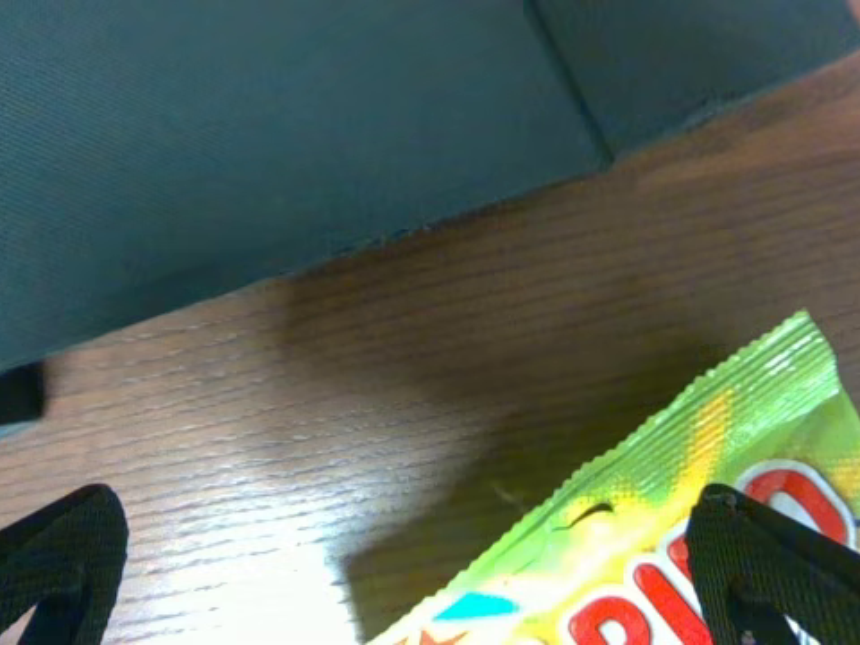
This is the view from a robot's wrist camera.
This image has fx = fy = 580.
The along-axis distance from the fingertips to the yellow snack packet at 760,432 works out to 3.9 centimeters.
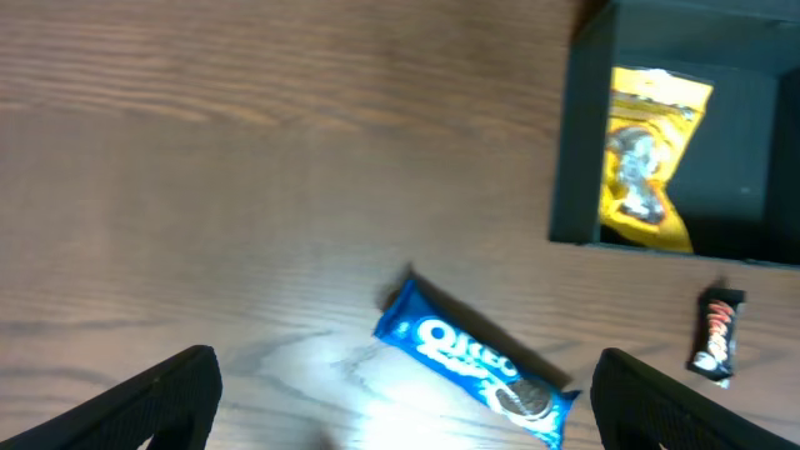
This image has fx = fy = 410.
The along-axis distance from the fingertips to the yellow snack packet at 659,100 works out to 29.1 centimeters.
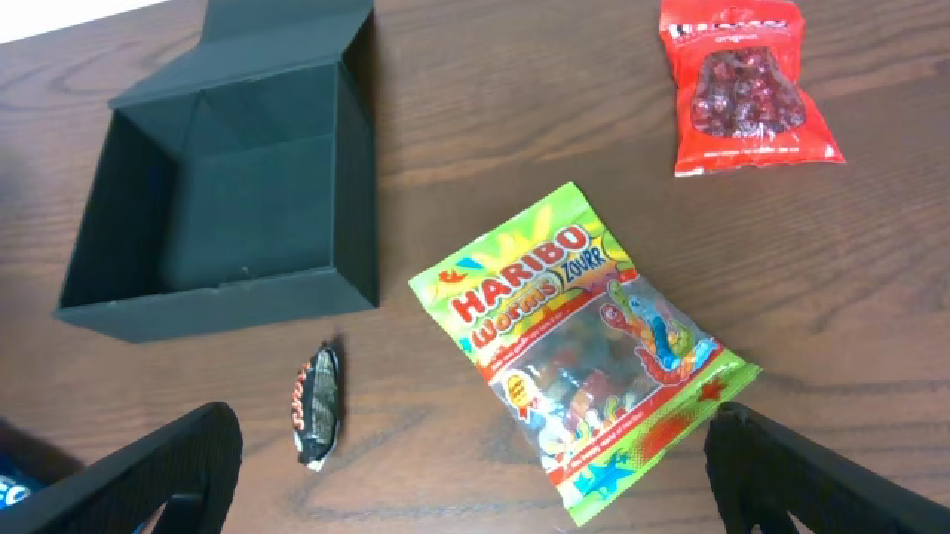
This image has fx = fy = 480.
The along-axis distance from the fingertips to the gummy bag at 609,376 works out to 16.7 centimeters.
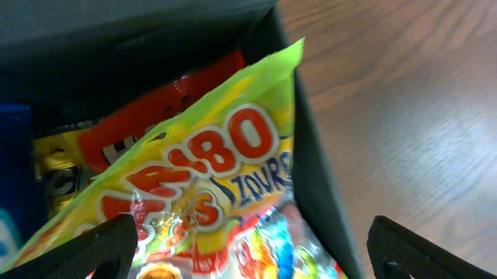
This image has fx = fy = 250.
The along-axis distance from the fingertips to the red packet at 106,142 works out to 4.1 centimeters.
